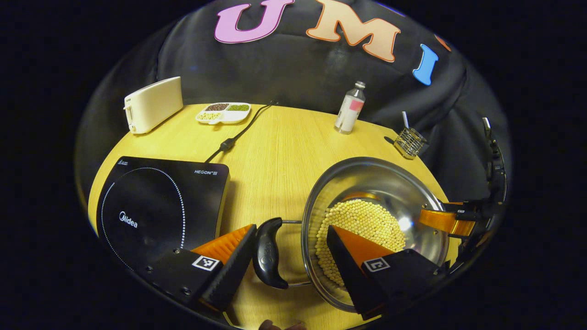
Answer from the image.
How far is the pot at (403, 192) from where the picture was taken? 20 cm, roughly.
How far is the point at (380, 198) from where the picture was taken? 22 cm, roughly.
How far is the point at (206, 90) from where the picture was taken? 45 cm, roughly.
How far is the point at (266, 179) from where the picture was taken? 24 cm, roughly.
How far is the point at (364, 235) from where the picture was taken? 17 cm, roughly.
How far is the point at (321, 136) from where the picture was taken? 38 cm, roughly.
